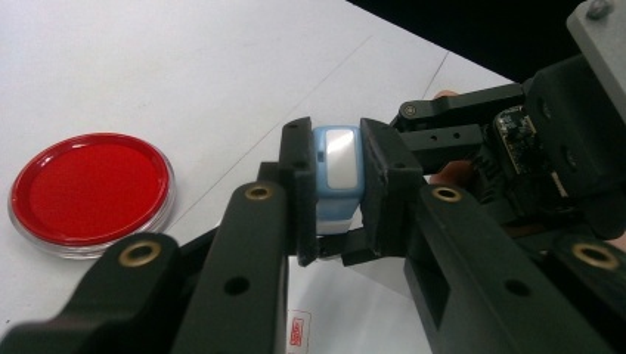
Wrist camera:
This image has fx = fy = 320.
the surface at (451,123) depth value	15.5cm
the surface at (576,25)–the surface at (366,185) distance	8.8cm
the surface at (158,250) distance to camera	6.2cm
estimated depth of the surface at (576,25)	10.5cm
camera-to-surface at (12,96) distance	21.6cm
